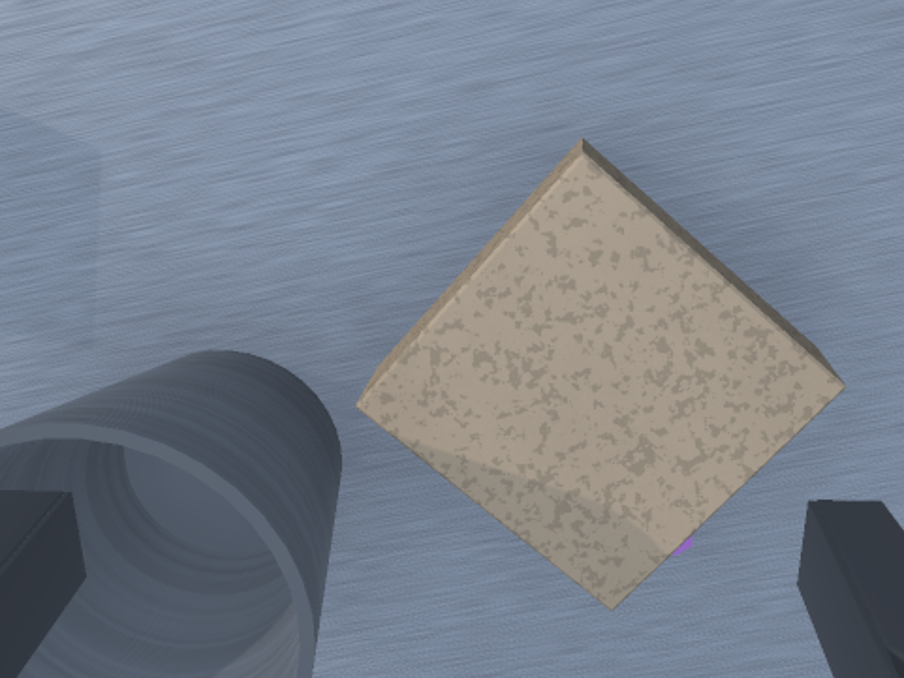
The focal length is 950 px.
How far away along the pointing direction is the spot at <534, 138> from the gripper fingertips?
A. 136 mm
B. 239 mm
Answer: A
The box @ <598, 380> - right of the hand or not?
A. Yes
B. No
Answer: A
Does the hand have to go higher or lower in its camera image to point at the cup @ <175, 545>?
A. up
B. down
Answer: B
